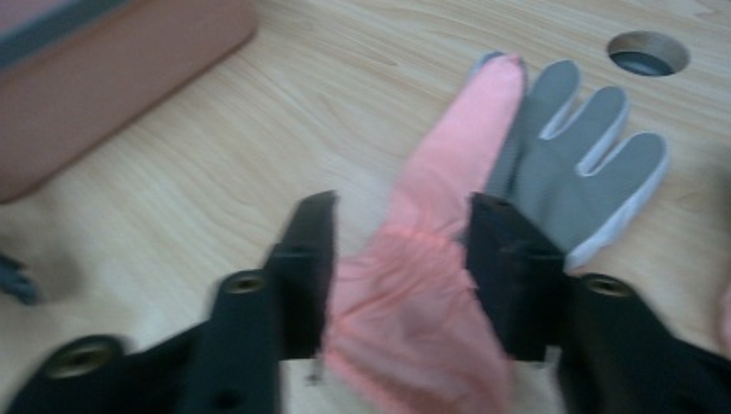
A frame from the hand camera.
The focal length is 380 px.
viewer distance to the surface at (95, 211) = 0.246 m.
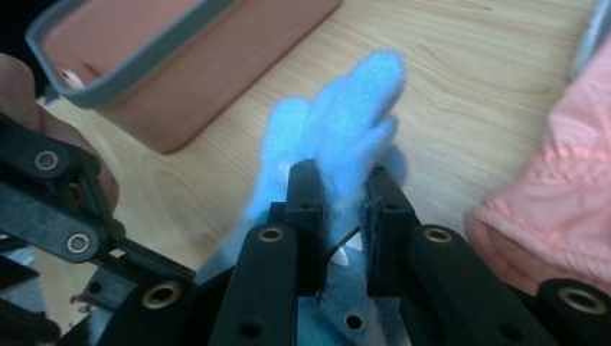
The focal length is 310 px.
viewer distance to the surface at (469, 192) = 0.183 m.
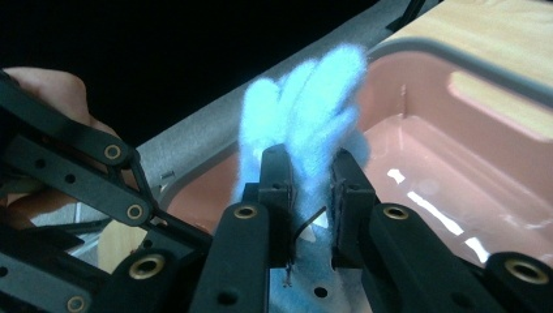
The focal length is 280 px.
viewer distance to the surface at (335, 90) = 0.081 m.
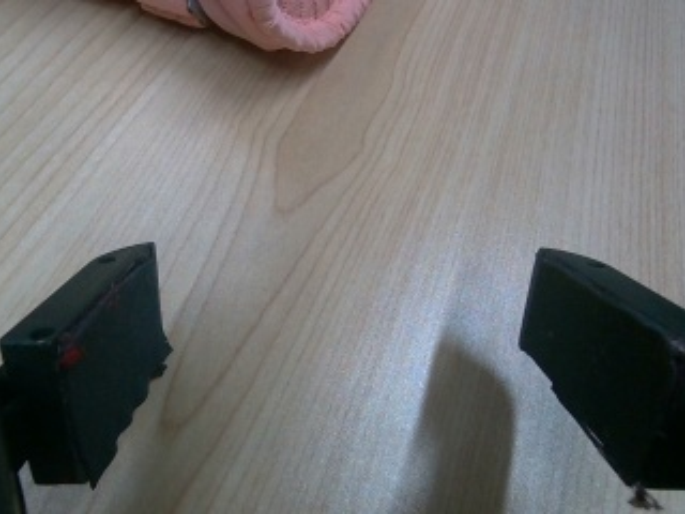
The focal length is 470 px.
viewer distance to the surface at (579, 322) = 0.083 m.
